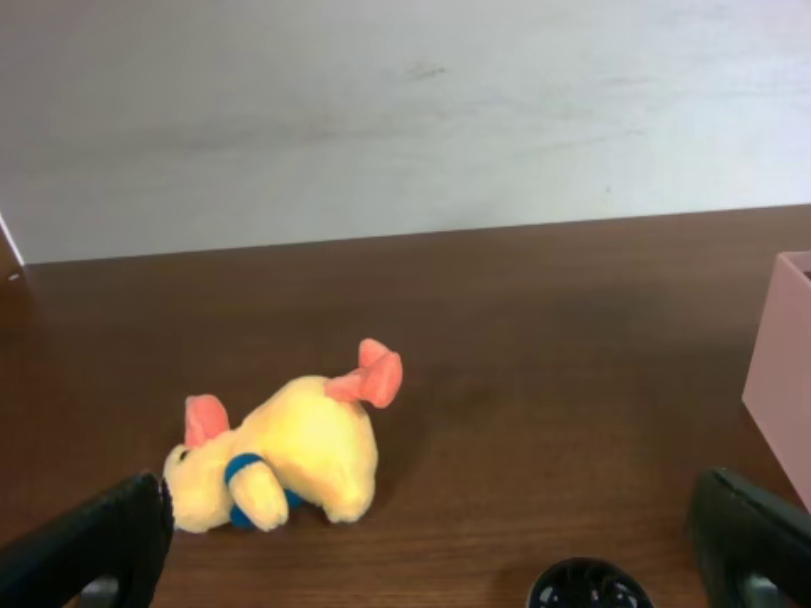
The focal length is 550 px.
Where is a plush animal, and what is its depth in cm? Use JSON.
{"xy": [298, 456], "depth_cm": 28.3}
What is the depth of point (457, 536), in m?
0.281
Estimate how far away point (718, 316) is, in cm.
42.7
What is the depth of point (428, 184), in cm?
59.7
